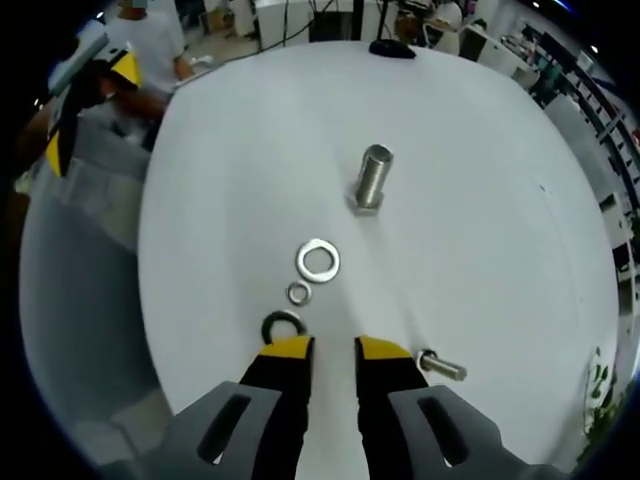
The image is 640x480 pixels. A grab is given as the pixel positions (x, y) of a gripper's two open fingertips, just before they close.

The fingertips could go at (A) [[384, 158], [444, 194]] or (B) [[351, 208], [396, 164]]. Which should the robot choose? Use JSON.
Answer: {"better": "B", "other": "misses"}

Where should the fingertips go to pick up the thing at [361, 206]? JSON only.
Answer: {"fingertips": [[337, 165], [404, 200]]}

